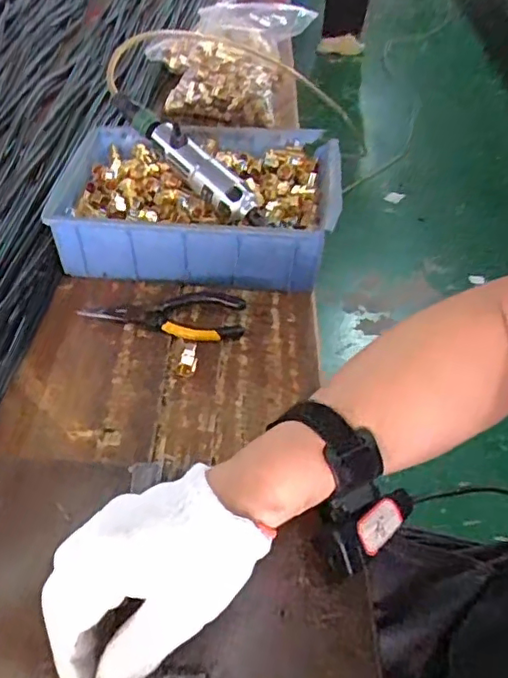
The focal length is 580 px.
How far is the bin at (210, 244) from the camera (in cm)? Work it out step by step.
Opposite edges: (44, 204), (340, 214)
Actual size parallel to the image plane: about 34.1 cm
Size in pixels = sqrt((340 - 44)^2 + (214 - 204)^2) = 296 px
Distance from the camera = focal length * actual size / size in pixels = 580 * 34.1 / 296 = 66.8 cm
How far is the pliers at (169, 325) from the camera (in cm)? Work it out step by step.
Opposite edges: (78, 310), (243, 309)
Actual size parallel to the image plane: about 16.7 cm
Size in pixels = sqrt((243 - 78)^2 + (310 - 309)^2) = 165 px
Distance from the camera = focal length * actual size / size in pixels = 580 * 16.7 / 165 = 58.7 cm
